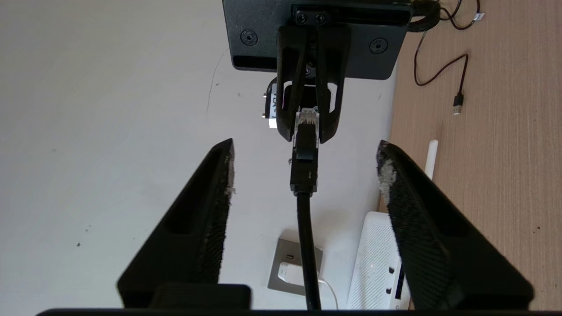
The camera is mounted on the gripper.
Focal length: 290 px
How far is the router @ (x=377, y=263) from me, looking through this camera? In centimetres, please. Around 48.0 centimetres.
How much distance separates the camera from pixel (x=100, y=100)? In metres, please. Around 0.514 metres.
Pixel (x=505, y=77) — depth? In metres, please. Around 0.381 metres.
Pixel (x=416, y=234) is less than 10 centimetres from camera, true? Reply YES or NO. YES.
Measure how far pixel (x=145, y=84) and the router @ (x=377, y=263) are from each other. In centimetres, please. Around 53.0 centimetres.
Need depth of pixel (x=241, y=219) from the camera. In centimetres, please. Around 52.3 centimetres.
